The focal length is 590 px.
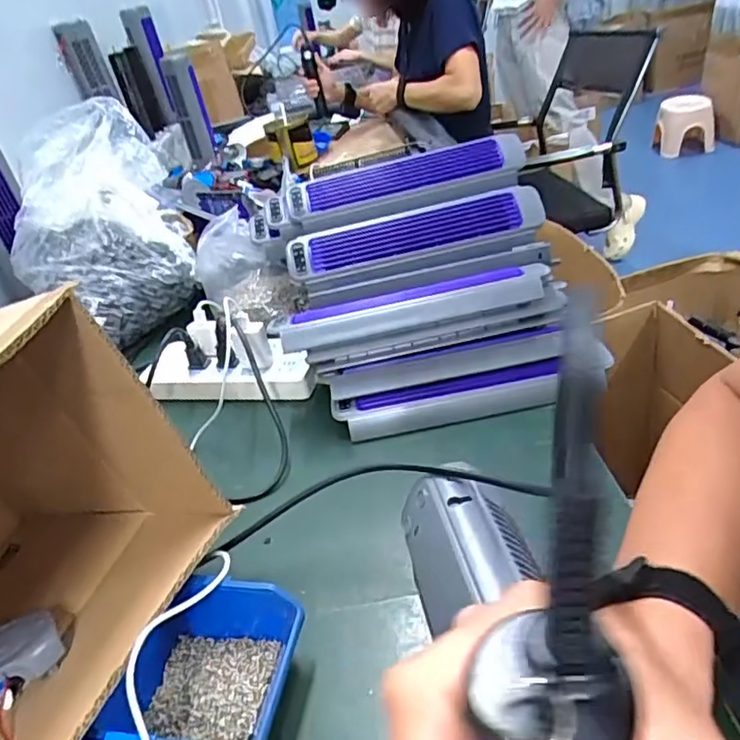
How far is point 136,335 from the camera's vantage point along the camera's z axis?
0.900 m

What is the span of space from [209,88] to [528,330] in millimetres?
2133

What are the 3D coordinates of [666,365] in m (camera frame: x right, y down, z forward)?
(0.571, -0.009, 1.138)

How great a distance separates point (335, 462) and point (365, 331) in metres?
0.141

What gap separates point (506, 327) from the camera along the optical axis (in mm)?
640

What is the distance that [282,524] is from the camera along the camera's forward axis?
1.798 ft

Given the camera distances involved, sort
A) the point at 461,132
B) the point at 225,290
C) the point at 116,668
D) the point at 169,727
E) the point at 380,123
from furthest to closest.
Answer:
the point at 380,123 → the point at 461,132 → the point at 225,290 → the point at 169,727 → the point at 116,668

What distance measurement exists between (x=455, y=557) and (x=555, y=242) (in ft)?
3.670

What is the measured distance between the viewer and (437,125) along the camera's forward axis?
147.6cm

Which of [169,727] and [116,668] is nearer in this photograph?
[116,668]

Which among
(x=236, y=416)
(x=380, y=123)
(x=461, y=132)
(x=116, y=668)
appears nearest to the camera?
(x=116, y=668)

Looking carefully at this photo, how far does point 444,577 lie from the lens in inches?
16.07

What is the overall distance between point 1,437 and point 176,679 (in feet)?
0.917

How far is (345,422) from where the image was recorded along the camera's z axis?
2.078ft

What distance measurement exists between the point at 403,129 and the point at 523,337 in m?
0.978

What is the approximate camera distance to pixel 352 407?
63.2cm

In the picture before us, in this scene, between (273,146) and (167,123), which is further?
(167,123)

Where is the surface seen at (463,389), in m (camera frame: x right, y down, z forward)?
(0.101, 0.021, 0.633)

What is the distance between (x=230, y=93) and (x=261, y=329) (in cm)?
199.7

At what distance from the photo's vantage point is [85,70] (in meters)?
1.520

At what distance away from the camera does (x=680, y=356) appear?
1.138m

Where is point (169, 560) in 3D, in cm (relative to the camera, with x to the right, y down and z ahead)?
(-14.7, 14.0, 43.4)

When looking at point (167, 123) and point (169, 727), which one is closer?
point (169, 727)
